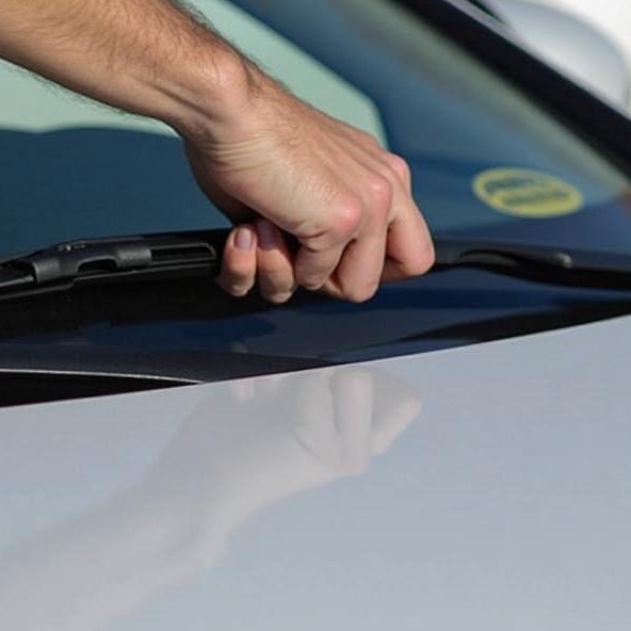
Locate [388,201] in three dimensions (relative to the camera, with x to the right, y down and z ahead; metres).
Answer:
(0.06, -0.09, 1.74)

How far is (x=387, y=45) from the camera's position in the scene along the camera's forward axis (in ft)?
7.40

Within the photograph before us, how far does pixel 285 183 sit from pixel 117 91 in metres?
0.15

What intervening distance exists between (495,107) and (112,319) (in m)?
0.64

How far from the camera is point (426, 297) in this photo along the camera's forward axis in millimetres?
1831

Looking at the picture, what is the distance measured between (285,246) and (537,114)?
1.76ft

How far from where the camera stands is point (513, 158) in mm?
2128

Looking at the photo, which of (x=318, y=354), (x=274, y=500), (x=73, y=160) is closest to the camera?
(x=274, y=500)

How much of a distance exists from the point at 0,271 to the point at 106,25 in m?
0.22

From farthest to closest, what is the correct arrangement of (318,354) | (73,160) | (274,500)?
1. (73,160)
2. (318,354)
3. (274,500)

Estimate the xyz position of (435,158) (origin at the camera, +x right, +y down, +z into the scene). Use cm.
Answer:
(12, -16, 213)

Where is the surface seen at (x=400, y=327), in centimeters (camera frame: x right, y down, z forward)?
(7, 1, 177)

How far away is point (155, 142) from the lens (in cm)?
204

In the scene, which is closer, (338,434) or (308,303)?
(338,434)

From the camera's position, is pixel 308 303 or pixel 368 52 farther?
pixel 368 52

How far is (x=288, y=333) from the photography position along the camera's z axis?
1731mm

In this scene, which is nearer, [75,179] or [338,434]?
[338,434]

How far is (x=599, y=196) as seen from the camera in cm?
210

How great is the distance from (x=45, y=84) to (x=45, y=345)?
532mm

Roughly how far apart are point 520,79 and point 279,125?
59 cm

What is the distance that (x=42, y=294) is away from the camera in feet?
5.58

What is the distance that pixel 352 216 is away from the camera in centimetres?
171

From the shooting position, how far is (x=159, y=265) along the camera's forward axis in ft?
5.74
